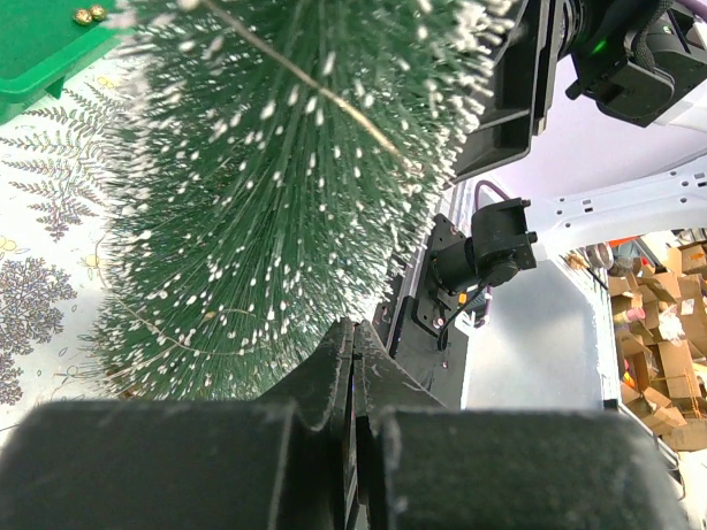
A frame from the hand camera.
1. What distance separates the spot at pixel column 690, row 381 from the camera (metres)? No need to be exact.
About 2.61 metres from the camera.
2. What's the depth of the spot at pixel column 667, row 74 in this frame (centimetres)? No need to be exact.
Somewhere near 30 centimetres.
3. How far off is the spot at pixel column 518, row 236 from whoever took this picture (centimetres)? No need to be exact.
Around 51 centimetres.
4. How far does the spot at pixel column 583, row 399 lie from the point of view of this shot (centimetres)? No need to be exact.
Estimated at 78 centimetres.
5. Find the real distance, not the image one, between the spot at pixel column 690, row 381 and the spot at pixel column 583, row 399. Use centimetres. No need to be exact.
Approximately 246 centimetres.
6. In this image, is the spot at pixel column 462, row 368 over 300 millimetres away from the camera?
Yes.
